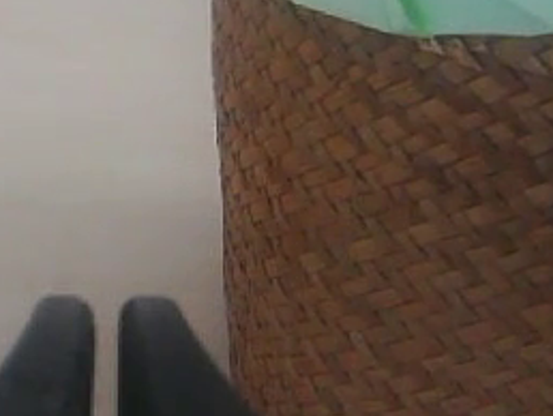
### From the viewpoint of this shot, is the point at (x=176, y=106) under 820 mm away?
Yep.

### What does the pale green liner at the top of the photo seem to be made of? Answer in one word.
Plastic

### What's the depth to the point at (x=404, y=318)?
Around 279 mm.

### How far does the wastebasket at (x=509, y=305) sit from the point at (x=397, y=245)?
Around 28 mm.

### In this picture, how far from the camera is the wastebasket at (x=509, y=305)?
Around 262 mm.

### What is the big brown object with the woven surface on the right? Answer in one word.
Basket

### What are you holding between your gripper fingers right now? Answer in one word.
Nothing

